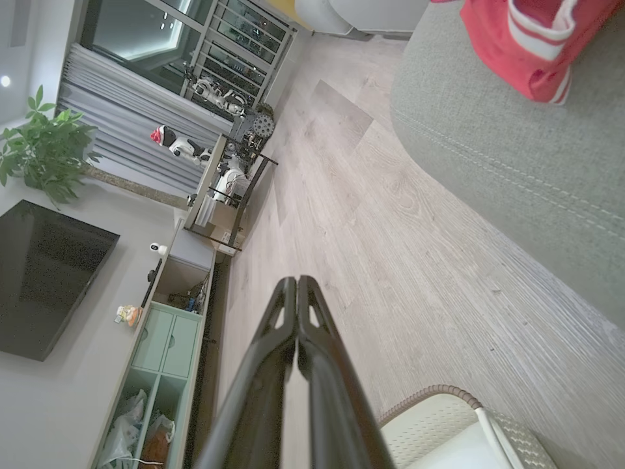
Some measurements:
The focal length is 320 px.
Question: Please identify which of point (569, 340) and point (245, 53) is nearest the camera.
Answer: It looks like point (569, 340) is nearer.

Question: Distance from camera to point (432, 417) minus distance to point (578, 255): what is it? Roughly is fine.
Answer: Roughly 0.2 m farther from the camera.

Question: What is the distance between point (578, 255) and point (432, 417), measured point to point? Roughly is fine.
Answer: It's about 0.3 m.

Question: please estimate depth for point (176, 111)
Roughly is fine.
Answer: 3.5 m, roughly.

Question: Of point (360, 86) and point (171, 38), which sits deeper in the scene?
Answer: Point (171, 38), I'd say.

Question: For the log: distance between point (360, 86) and point (176, 111)? Roughly is fine.
Answer: My estimate is 2.7 m.

